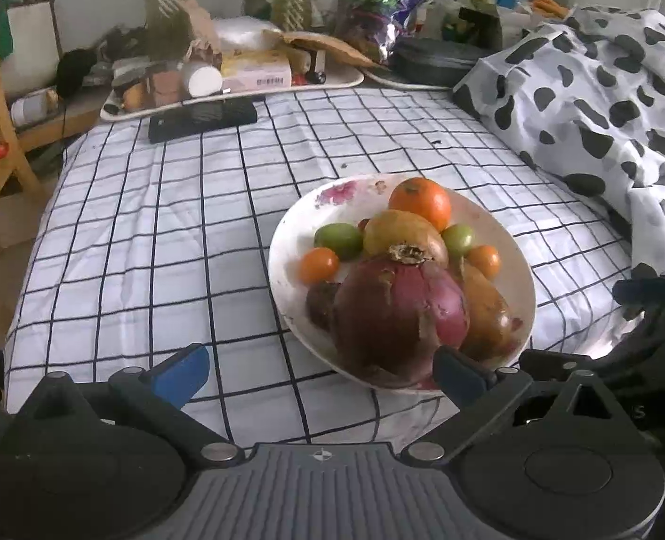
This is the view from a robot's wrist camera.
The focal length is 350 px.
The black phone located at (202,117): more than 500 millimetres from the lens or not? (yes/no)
No.
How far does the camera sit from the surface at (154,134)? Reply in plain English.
The camera is separated from the surface at (154,134) by 380 millimetres.
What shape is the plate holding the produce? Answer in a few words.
Round.
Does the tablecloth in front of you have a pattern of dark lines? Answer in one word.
Yes
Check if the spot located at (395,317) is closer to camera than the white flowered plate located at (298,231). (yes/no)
Yes.
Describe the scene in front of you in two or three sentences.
A plate of assorted fruits and vegetables, including a large purple-red one, sits on a table covered with a white cloth with a dark grid pattern. Behind it are a flat black object and a tray cluttered with packages and containers. A white fabric with black spots is bunched up on the right, and your open gripper is visible at the bottom.
